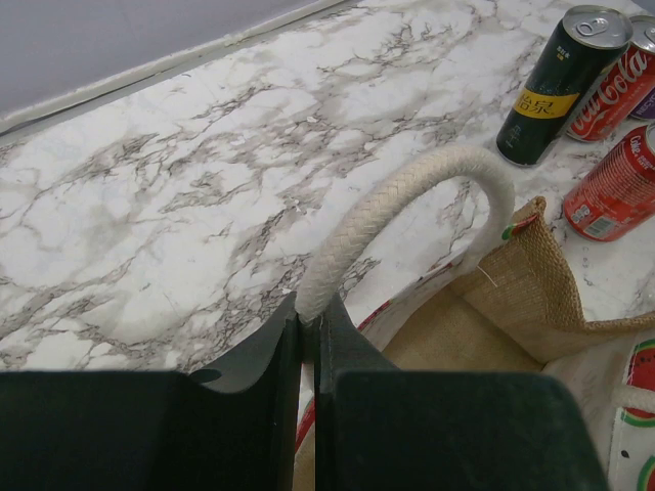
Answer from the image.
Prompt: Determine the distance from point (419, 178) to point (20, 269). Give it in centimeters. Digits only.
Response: 41

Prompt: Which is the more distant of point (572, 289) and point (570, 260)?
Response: point (570, 260)

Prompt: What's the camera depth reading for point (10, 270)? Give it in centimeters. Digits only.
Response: 36

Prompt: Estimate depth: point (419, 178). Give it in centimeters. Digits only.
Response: 10

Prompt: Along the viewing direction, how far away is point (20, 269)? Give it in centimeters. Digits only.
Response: 36

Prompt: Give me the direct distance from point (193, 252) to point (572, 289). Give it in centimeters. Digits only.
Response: 31

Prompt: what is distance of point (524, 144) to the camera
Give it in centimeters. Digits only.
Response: 41

